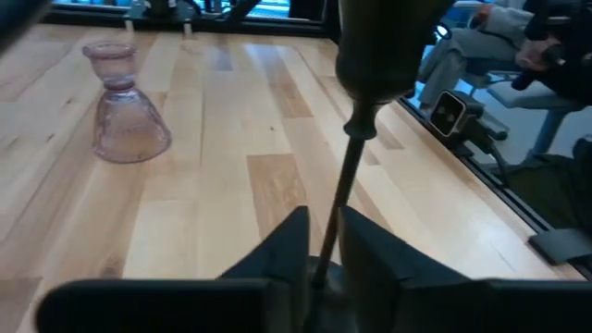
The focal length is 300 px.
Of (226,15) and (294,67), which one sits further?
(226,15)

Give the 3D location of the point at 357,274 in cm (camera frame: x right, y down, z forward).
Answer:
(1.6, 2.9, 8.2)

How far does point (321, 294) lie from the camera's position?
175mm

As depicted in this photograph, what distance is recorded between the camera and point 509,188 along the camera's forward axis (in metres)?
0.300

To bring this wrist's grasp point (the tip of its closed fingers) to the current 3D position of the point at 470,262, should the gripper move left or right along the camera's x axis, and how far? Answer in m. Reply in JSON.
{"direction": "right", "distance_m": 0.118}

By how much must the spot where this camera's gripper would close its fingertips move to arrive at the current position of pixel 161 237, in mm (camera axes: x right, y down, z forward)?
(-106, 29, 100)

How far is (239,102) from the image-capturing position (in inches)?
15.26

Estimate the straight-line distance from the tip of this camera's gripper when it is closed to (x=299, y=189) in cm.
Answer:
15.7

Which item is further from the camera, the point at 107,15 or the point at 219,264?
the point at 107,15

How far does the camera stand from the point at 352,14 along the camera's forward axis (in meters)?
0.074

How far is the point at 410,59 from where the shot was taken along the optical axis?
76 mm

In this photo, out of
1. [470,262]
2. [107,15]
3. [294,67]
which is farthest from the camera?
[107,15]

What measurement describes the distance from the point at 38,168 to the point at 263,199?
0.191 metres

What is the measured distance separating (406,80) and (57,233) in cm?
23.8

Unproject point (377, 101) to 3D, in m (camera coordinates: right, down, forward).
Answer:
(0.023, -0.019, 0.085)

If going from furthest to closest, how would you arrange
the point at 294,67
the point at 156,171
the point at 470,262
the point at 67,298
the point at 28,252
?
the point at 294,67 → the point at 156,171 → the point at 470,262 → the point at 28,252 → the point at 67,298

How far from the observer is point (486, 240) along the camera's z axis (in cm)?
24.1

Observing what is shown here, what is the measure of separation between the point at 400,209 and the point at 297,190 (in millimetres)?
91

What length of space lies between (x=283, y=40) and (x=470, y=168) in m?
0.475

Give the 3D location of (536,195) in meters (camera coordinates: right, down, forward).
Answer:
(0.241, 0.027, 0.300)

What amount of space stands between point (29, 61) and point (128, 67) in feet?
0.998

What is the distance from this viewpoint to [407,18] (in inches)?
2.70

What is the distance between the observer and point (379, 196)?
0.885ft

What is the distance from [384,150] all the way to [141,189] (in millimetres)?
244

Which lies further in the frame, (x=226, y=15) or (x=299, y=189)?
(x=226, y=15)

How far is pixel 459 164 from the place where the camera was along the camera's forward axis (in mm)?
327

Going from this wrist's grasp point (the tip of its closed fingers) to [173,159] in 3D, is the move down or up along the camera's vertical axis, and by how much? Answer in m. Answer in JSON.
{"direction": "up", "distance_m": 0.028}
